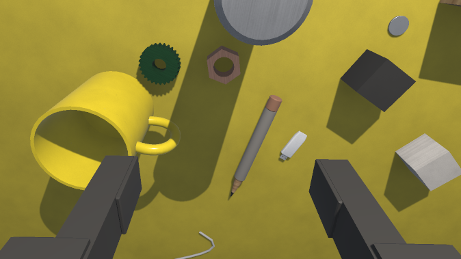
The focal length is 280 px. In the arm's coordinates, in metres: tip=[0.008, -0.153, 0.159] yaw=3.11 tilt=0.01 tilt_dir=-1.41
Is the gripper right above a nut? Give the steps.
Nut: at (224, 74)
Spot straight below the gripper: (221, 56)
Gap right in the image ~ 0.004 m
Gap up in the image ~ -0.018 m
Image right, in the arm's axes = (cos(yaw), sin(yaw)) = (cos(3.11), sin(3.11)) = (-1.000, 0.032)
Image up, in the arm's axes = (-sin(yaw), cos(yaw)) = (-0.032, -1.000)
Move = gap right * image right + gap up * image up = 0.004 * (-1.000, 0.032) + (-0.018) * (-0.032, -1.000) = (-0.003, 0.018) m
New position = tip + move = (0.008, -0.153) + (-0.003, 0.018) = (0.005, -0.135) m
Distance to move = sqrt((-0.003)**2 + 0.018**2) = 0.018 m
Lined up (within 0.02 m)? 0.018 < 0.02, so yes
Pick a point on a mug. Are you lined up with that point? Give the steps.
Mug: at (92, 137)
Spot straight below the gripper: (221, 56)
Gap right in the image ~ -0.142 m
Gap up in the image ~ -0.092 m
Image right, in the arm's axes = (cos(yaw), sin(yaw)) = (cos(3.11), sin(3.11)) = (-1.000, 0.032)
Image up, in the arm's axes = (-sin(yaw), cos(yaw)) = (-0.032, -1.000)
Move = gap right * image right + gap up * image up = -0.142 * (-1.000, 0.032) + (-0.092) * (-0.032, -1.000) = (0.145, 0.087) m
New position = tip + move = (0.008, -0.153) + (0.145, 0.087) = (0.153, -0.066) m
Distance to move = sqrt(0.145**2 + 0.087**2) = 0.169 m
Lined up (within 0.02 m)? 0.169 >= 0.02, so no
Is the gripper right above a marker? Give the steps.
Marker: at (256, 140)
Spot straight below the gripper: (221, 56)
Gap right in the image ~ 0.044 m
Gap up in the image ~ -0.095 m
Image right, in the arm's axes = (cos(yaw), sin(yaw)) = (cos(3.11), sin(3.11)) = (-1.000, 0.032)
Image up, in the arm's axes = (-sin(yaw), cos(yaw)) = (-0.032, -1.000)
Move = gap right * image right + gap up * image up = 0.044 * (-1.000, 0.032) + (-0.095) * (-0.032, -1.000) = (-0.041, 0.096) m
New position = tip + move = (0.008, -0.153) + (-0.041, 0.096) = (-0.033, -0.057) m
Distance to move = sqrt((-0.041)**2 + 0.096**2) = 0.104 m
Lined up (within 0.02 m)? 0.104 >= 0.02, so no
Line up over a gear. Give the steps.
Gear: at (155, 71)
Spot straight below the gripper: (221, 56)
Gap right in the image ~ -0.068 m
Gap up in the image ~ -0.014 m
Image right, in the arm's axes = (cos(yaw), sin(yaw)) = (cos(3.11), sin(3.11)) = (-1.000, 0.032)
Image up, in the arm's axes = (-sin(yaw), cos(yaw)) = (-0.032, -1.000)
Move = gap right * image right + gap up * image up = -0.068 * (-1.000, 0.032) + (-0.014) * (-0.032, -1.000) = (0.068, 0.012) m
New position = tip + move = (0.008, -0.153) + (0.068, 0.012) = (0.076, -0.141) m
Distance to move = sqrt(0.068**2 + 0.012**2) = 0.069 m
Already lined up (within 0.02 m)? 0.069 >= 0.02, so no
